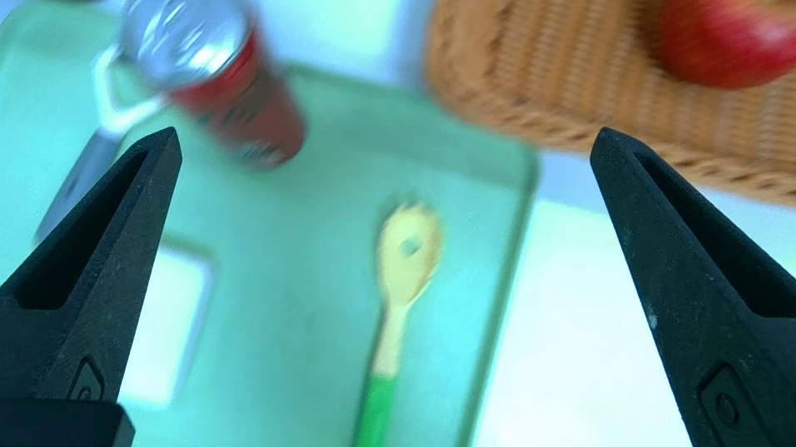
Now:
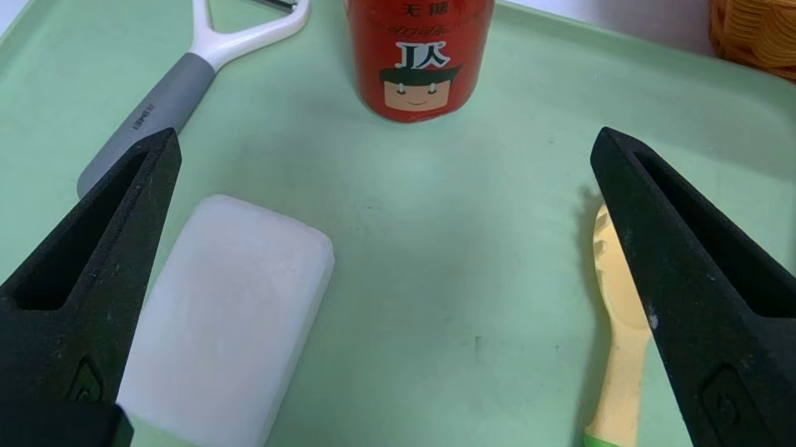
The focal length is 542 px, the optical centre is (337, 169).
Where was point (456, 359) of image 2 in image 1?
[296, 329]
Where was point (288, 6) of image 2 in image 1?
hidden
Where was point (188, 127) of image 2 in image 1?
hidden
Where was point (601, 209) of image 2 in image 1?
[387, 225]
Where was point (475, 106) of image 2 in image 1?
[309, 150]
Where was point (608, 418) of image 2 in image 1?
[380, 359]
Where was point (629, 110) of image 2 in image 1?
[417, 145]
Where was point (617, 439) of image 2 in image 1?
[384, 371]
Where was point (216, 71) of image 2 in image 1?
[123, 137]
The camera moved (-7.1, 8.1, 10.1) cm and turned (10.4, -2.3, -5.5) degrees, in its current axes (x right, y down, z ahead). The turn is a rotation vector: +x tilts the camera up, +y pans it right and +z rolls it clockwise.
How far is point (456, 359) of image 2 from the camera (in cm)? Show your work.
Same point in image 1: (296, 329)
Lens distortion: small
Without the rotation = (296, 329) rotated by (-10.4, 2.3, 5.5) degrees = (294, 438)
Disparity in x = 294 - 456 = -162 px
Pixels from centre = 294 - 337 = -43 px
Depth = (focal length * move right - pixels from centre * move ahead) / disparity = (542 * (-7.1) - (-43) * 10.1) / (-162) = (-3848.2 - (-434.3)) / (-162) = -3413.9 / (-162) = 21.1 cm
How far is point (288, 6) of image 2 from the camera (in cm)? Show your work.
Same point in image 1: hidden, so can't triangulate
Depth by eye ≈ 28.4 cm
